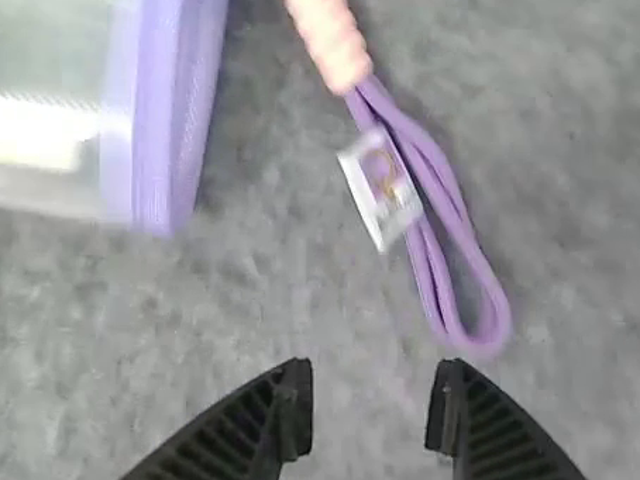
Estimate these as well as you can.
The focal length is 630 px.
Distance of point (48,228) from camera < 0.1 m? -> no
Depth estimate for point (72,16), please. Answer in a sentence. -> The image puts point (72,16) at a depth of 0.20 m.
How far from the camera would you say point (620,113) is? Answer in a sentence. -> The distance from the camera to point (620,113) is 0.21 m.
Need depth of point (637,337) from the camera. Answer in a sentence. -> Seen from the camera, point (637,337) lies at a depth of 0.22 m.
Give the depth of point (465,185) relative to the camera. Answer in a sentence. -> The range from the camera to point (465,185) is 0.21 m.
